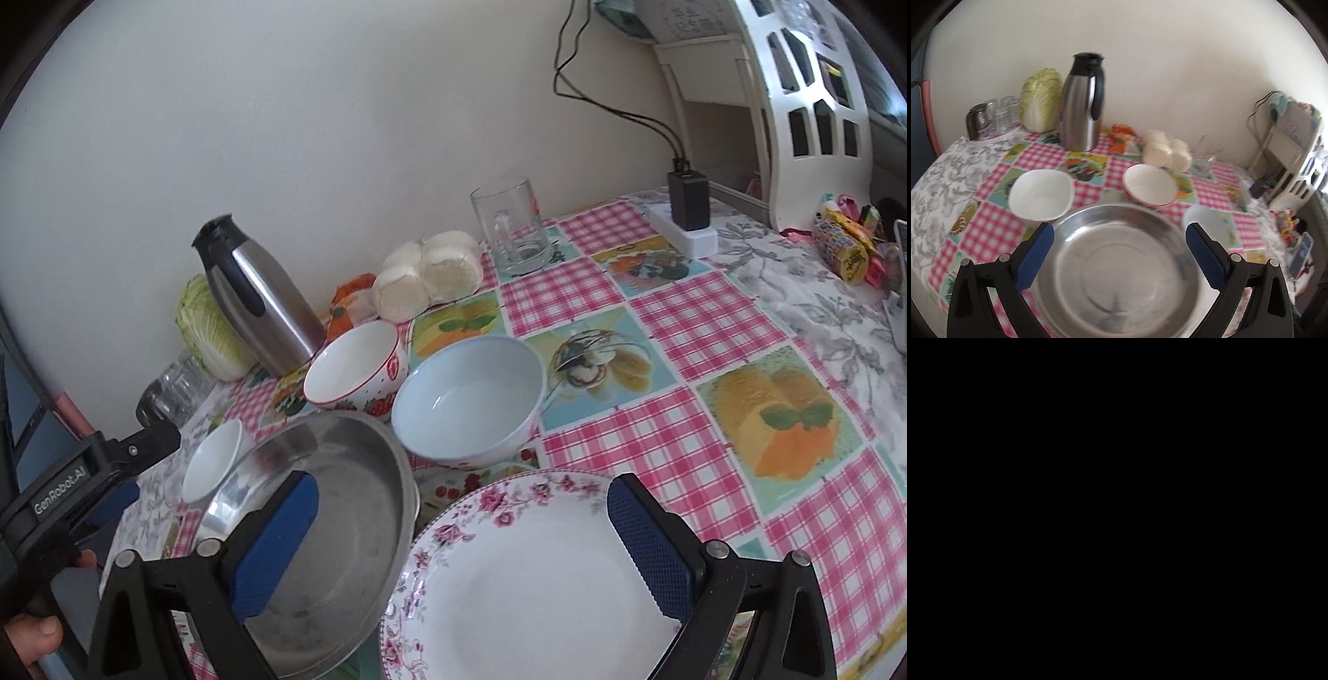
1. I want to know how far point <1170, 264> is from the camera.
The camera is 0.221 m from point <1170, 264>.
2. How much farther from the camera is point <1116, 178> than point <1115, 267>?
0.180 m farther.
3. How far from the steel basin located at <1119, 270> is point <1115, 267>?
It's about 0.009 m.
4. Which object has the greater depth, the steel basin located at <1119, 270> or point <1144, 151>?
point <1144, 151>
